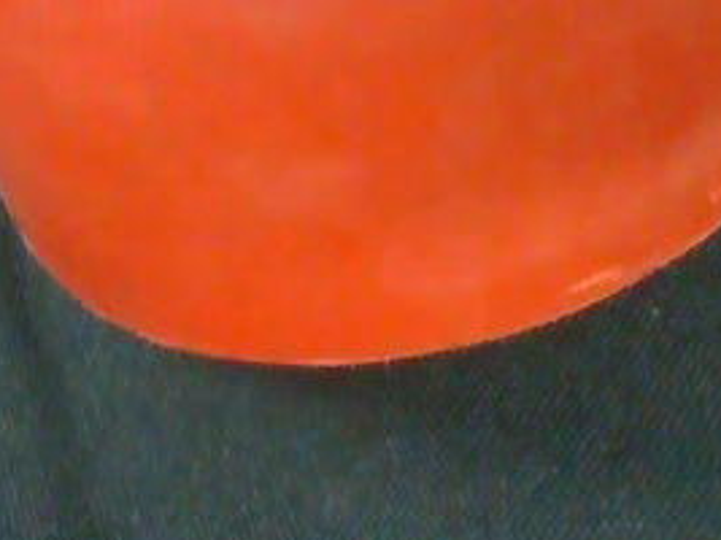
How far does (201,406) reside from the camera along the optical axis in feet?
0.502

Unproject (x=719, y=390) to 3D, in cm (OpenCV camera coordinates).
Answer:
(2.9, 1.0, 14.1)

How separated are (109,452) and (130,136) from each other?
0.033m

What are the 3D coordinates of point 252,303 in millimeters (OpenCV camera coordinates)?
(-10, 3, 147)

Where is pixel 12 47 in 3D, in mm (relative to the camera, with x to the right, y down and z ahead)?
(-28, -18, 132)

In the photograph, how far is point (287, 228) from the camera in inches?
5.48

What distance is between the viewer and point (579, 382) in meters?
0.145

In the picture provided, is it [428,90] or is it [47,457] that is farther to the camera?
[47,457]

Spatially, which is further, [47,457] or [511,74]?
[47,457]

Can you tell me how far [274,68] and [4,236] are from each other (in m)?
0.060

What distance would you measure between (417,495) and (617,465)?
1.6 cm

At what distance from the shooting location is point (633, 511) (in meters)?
0.136

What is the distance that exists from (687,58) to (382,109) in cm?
2.7

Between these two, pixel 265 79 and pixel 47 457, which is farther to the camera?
pixel 47 457

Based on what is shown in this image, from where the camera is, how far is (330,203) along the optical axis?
13.7cm

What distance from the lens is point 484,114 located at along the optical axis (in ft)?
0.433

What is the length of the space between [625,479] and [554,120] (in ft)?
0.097

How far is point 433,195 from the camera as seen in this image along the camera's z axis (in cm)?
13.7

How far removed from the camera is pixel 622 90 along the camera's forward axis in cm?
13.6

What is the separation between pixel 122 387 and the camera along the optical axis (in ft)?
0.514

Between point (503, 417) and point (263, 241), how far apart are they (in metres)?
0.025
